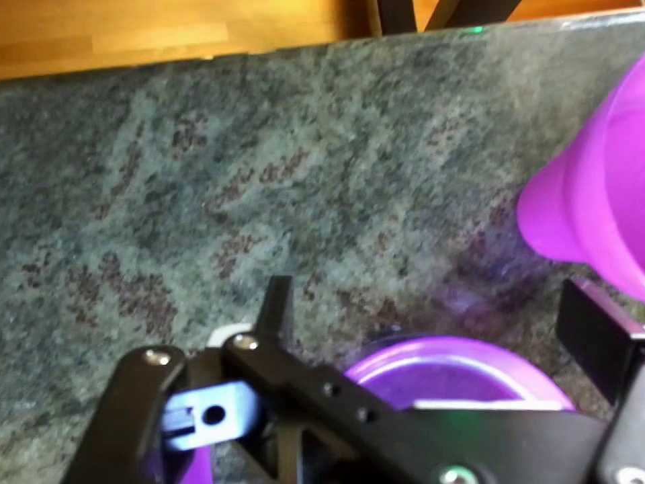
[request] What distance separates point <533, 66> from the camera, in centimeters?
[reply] 32.4cm
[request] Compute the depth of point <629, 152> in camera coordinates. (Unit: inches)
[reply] 8.9in
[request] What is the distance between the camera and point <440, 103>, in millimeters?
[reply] 317mm
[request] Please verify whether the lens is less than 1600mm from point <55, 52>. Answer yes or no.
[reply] Yes
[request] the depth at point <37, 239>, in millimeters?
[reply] 291mm
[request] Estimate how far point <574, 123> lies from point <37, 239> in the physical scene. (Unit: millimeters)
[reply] 341mm
